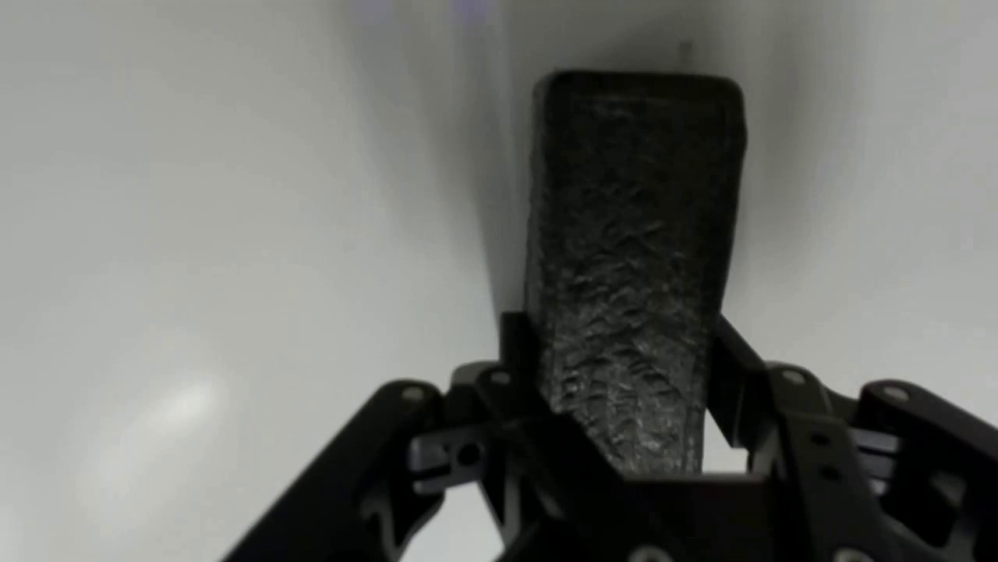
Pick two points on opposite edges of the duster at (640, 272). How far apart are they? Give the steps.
True span ≈ 4.9 cm
Edge pixels: (526, 266), (725, 278)
Span in pixels = √((725 - 526)² + (278 - 266)²) = 199 px
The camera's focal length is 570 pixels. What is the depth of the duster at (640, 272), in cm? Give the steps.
Distance from the camera = focal length · true span / span in pixels = 570 · 4.9 / 199 = 14.0 cm
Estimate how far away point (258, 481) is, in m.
0.194
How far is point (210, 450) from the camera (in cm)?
19.0
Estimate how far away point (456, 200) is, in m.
0.176
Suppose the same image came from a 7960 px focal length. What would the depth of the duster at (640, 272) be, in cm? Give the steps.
Distance from the camera = focal length · true span / span in pixels = 7960 · 4.9 / 199 = 196.0 cm
